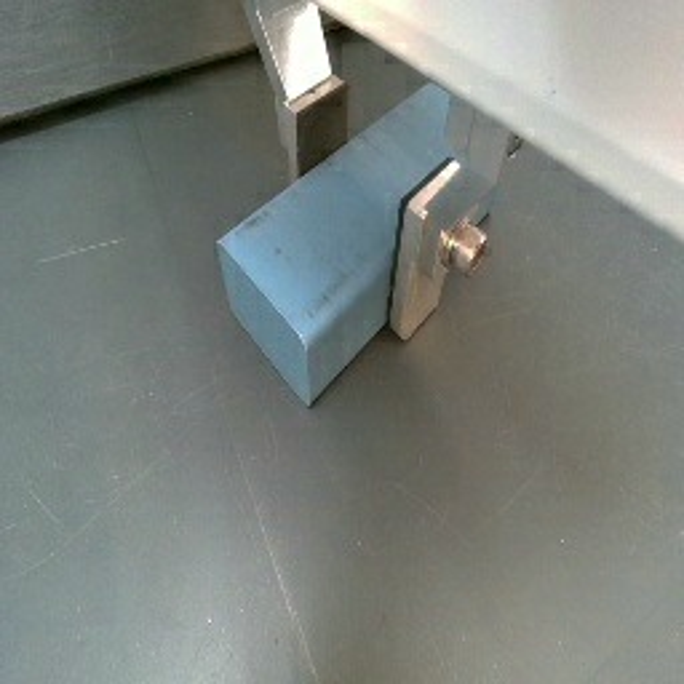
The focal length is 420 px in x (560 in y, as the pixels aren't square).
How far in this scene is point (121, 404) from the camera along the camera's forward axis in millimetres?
127

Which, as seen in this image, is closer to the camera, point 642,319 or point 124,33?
point 642,319

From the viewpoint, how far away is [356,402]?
0.424 feet

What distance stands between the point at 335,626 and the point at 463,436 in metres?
0.06

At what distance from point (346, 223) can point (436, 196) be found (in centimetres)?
3.1

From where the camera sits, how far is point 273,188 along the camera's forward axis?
17.3 cm

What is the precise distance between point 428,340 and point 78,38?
0.18 m

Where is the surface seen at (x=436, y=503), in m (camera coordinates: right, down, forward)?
(0.028, 0.033, 0.115)

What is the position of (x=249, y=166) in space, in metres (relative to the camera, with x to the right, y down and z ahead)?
(-0.036, -0.057, 0.179)

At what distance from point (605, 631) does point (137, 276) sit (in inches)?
6.39

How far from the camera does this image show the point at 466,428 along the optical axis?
126 mm

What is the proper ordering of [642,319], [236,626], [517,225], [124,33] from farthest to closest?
1. [124,33]
2. [517,225]
3. [642,319]
4. [236,626]

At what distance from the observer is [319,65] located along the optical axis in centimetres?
14.1

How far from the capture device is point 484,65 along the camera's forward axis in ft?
0.22

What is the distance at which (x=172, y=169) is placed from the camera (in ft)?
0.58

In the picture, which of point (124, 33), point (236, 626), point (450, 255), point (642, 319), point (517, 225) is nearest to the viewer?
point (236, 626)

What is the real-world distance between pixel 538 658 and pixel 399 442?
0.170ft

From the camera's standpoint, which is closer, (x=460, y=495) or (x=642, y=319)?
(x=460, y=495)

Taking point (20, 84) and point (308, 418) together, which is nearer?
point (308, 418)

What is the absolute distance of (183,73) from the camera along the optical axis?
211 mm

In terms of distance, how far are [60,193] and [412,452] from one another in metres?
0.16

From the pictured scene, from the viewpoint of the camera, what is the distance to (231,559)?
0.11 metres

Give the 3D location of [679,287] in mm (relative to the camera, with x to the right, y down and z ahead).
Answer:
(128, -16, 153)
